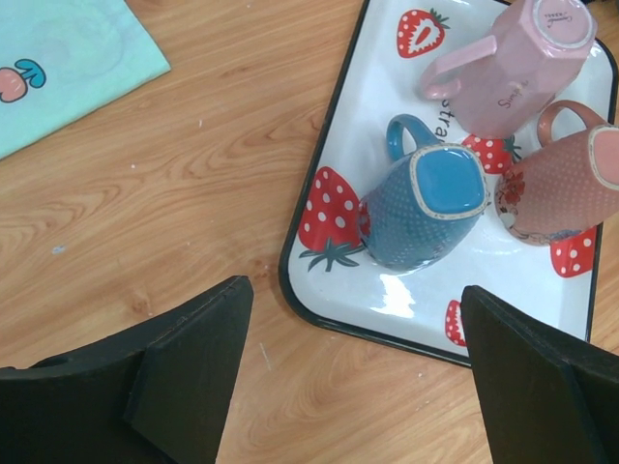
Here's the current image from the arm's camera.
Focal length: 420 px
If someone slid the pink mug located at (516, 67) over to the blue dotted mug located at (423, 208), would it travel up or down in the frame?
Answer:
down
To head to the tray located at (354, 299), should the blue dotted mug located at (423, 208) move down or up in the image?
Answer:
down
what side of the gripper is the pink mug located at (516, 67) on, horizontally speaking, in this image?
Answer:
right
Direction check: does moving the tray located at (354, 299) to the pink mug located at (516, 67) mean going left or right in the image?
Answer:
right
